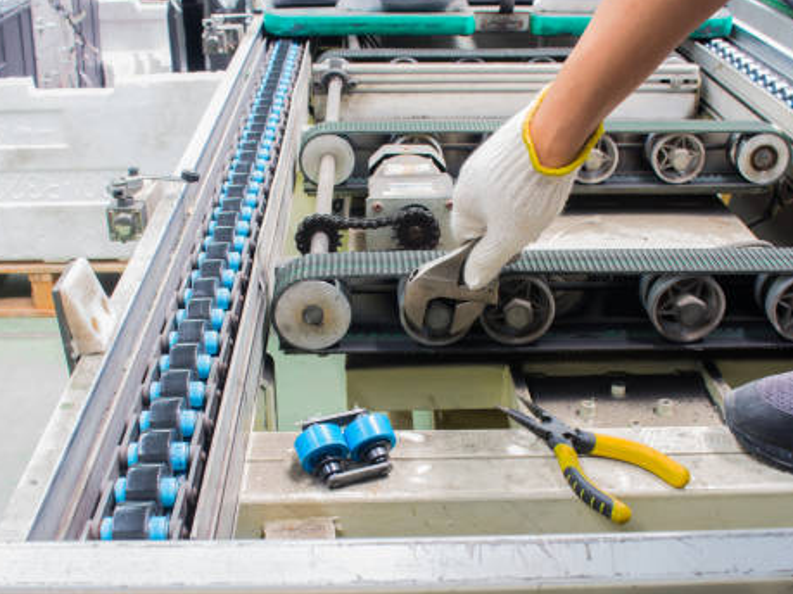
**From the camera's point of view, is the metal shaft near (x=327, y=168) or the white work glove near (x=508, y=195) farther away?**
metal shaft

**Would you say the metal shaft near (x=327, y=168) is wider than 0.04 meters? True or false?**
False

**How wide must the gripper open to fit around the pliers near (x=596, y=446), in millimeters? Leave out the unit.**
55

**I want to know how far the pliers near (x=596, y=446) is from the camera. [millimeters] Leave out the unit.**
978

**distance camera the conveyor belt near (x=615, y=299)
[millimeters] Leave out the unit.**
1189

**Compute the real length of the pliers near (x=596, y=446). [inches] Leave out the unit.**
6.5

